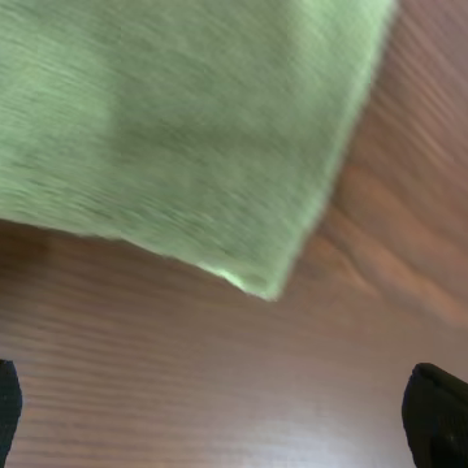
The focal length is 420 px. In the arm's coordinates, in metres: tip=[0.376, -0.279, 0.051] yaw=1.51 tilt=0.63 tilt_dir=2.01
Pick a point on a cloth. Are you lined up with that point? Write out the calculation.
Cloth: at (139, 121)
Spot straight below the gripper: (112, 307)
Offset right in the image ≈ 0.010 m
Offset up in the image ≈ 0.063 m
Image right, in the arm's axes = (cos(yaw), sin(yaw)) = (cos(1.51), sin(1.51)) = (0.061, 0.998)
Image up, in the arm's axes = (-sin(yaw), cos(yaw)) = (-0.998, 0.061)
Move = offset right * image right + offset up * image up = 0.010 * (0.061, 0.998) + 0.063 * (-0.998, 0.061) = (-0.062, 0.014) m
Target = tip + move = (0.376, -0.279) + (-0.062, 0.014) = (0.314, -0.265) m
Length of the move = sqrt((-0.062)^2 + 0.014^2) = 0.064 m
Lined up (within 0.02 m)? 0.064 >= 0.02, so no
